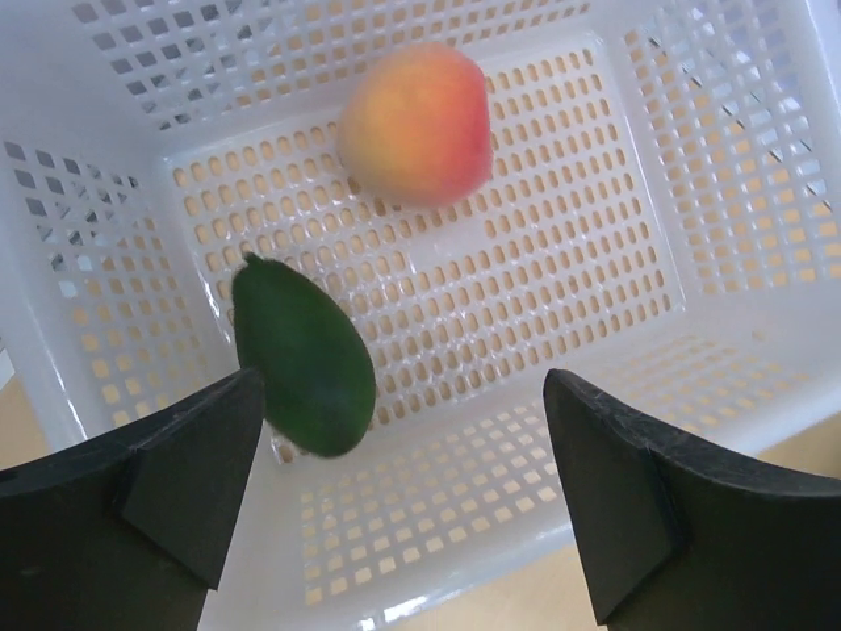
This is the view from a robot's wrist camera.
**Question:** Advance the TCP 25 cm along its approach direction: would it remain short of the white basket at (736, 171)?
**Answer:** No.

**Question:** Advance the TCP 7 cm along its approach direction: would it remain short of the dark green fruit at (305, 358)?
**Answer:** No.

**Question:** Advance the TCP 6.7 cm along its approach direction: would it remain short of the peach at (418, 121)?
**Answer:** Yes.

